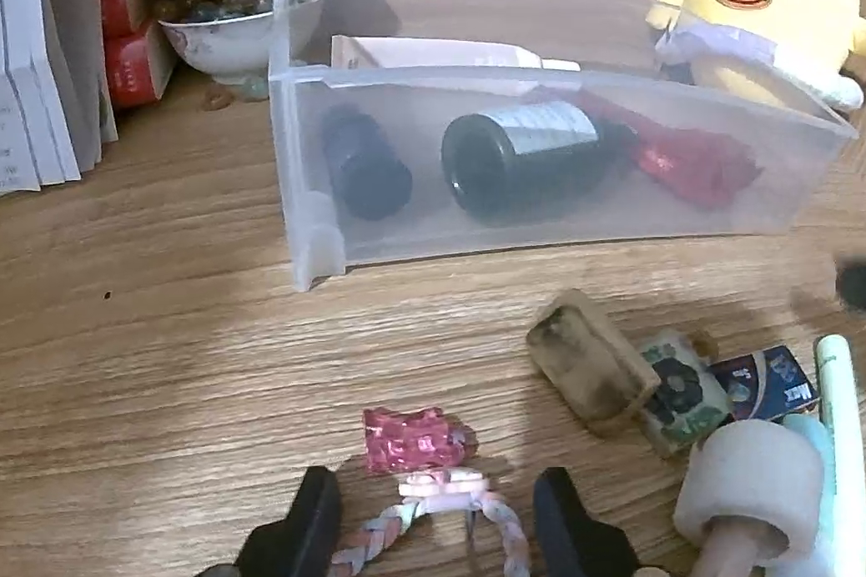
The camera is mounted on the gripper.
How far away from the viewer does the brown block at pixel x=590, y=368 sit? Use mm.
141mm

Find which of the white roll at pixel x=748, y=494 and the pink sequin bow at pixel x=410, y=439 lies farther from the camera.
the pink sequin bow

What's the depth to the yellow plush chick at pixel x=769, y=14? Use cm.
24.0cm

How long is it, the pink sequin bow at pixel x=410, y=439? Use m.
0.031m

